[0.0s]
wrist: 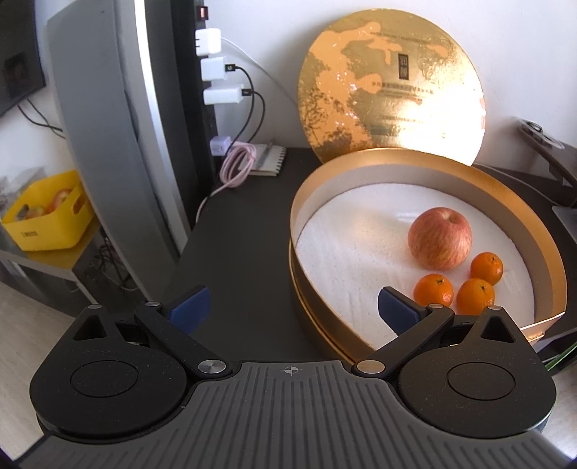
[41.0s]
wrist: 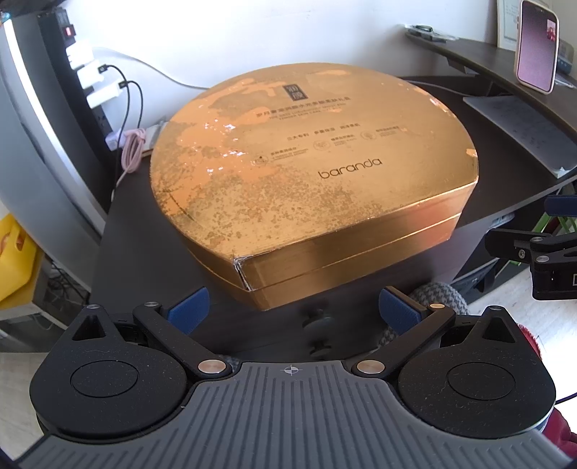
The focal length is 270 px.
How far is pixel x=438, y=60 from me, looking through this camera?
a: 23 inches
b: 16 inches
a
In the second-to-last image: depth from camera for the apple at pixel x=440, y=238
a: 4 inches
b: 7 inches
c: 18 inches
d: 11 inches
d
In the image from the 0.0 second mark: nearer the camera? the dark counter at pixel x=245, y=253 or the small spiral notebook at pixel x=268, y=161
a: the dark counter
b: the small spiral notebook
a
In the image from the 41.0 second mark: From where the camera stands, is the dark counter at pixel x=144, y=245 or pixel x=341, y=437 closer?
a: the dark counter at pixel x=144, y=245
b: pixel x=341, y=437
b
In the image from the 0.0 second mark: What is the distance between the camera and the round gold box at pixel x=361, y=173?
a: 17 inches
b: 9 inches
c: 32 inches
a
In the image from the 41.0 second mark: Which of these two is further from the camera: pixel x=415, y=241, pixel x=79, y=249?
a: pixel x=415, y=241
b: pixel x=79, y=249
b
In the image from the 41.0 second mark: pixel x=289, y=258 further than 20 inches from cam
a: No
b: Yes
a
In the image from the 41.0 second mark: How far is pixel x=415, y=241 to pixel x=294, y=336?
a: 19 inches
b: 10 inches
b
